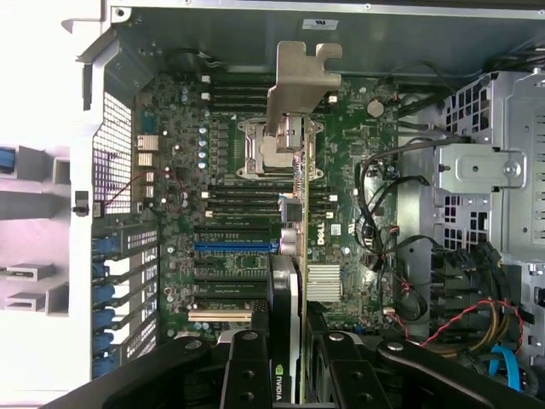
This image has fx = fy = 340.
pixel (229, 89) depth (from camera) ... 39.6 cm
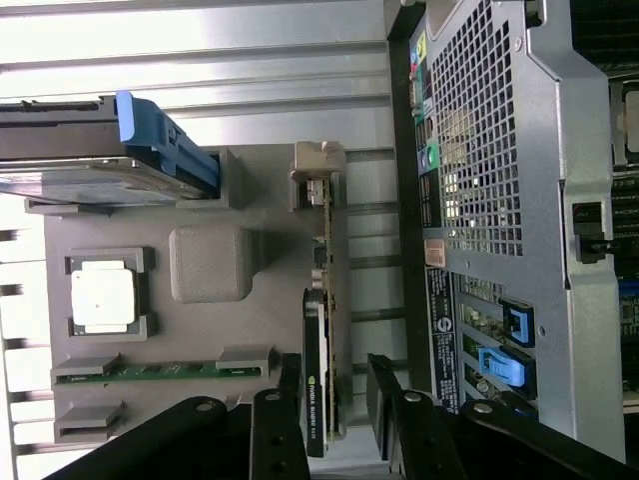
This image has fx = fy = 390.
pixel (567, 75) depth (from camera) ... 12.6 cm
